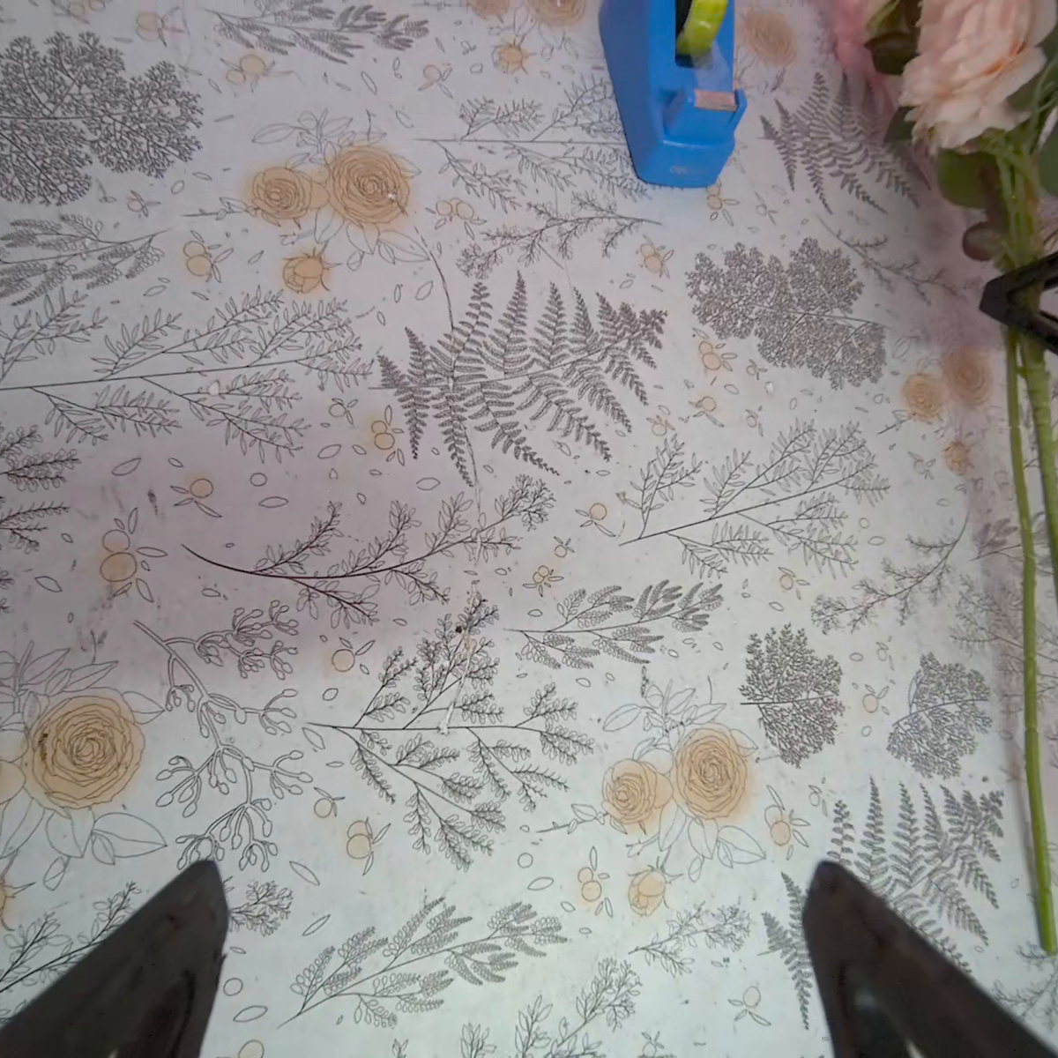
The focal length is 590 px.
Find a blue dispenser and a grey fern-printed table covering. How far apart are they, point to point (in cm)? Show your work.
Blue dispenser: pixel (681, 100), depth ≈ 29.5 cm
Grey fern-printed table covering: pixel (340, 497), depth ≈ 25.4 cm
Offset across the image ≈ 24.5 cm
Depth offset = 29.5 - 25.4 = 4.1 cm
Total distance = √(offset across the image² + depth offset²) = √(24.5² + 4.1²) = 24.8 cm
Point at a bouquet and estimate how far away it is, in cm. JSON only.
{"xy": [1004, 97], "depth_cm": 28.4}
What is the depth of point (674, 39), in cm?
30.5
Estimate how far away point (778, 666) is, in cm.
28.9
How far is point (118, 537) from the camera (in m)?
0.23
